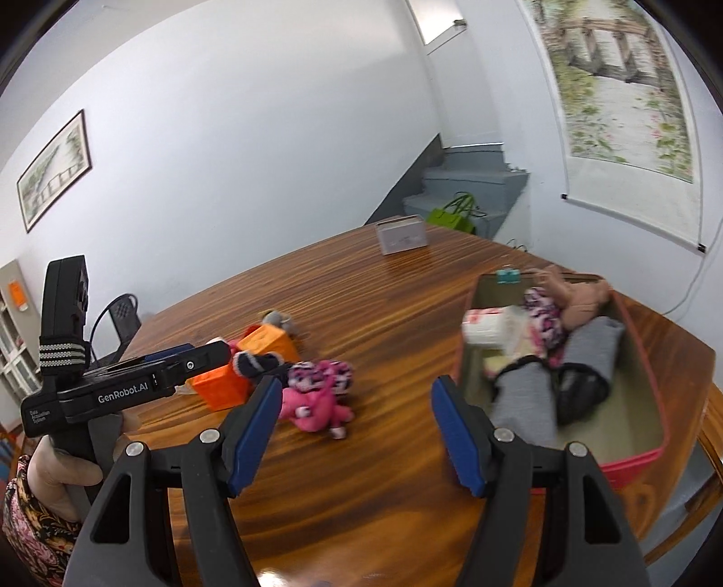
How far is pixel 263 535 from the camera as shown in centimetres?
16.7

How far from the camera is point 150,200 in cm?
149.8

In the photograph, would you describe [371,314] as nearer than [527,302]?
No

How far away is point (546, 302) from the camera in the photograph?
0.26m

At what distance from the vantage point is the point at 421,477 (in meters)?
0.19

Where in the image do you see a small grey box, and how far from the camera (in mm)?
(402, 235), 602 mm

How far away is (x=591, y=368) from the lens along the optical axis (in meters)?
0.17

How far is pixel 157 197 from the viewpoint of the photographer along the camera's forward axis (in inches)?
59.30

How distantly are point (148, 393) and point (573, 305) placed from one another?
1.204 ft

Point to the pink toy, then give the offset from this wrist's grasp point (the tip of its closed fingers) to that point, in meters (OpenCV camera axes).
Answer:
(316,406), offset (-0.036, 0.052, 0.110)

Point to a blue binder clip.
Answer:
[508, 275]

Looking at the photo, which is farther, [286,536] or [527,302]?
[527,302]

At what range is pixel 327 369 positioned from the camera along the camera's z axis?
0.26 metres

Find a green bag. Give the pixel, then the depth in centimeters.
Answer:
[452,216], 130.6 centimeters

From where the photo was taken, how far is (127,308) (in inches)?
62.30

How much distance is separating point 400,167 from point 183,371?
2142 millimetres

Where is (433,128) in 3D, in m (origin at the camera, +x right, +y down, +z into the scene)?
(0.627, -1.446, 1.823)

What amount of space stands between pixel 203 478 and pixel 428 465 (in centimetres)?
19.5

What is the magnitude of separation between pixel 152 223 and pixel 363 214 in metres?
1.62

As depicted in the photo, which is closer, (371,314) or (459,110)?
(371,314)

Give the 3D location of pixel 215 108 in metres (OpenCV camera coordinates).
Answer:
(-0.962, -1.382, 1.363)

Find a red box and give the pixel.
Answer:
(642, 456)
